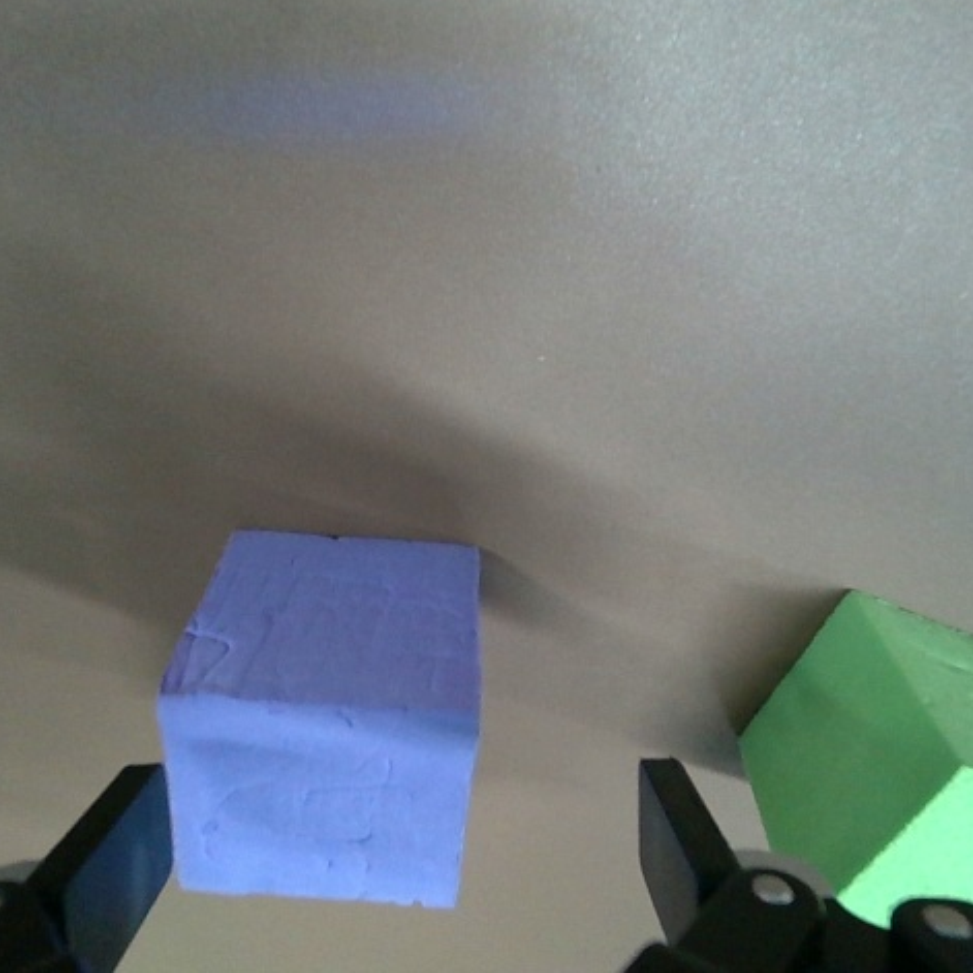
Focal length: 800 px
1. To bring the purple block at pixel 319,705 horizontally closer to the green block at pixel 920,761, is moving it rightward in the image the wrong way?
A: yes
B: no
B
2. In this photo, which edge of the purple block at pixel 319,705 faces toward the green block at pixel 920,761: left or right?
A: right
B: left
A
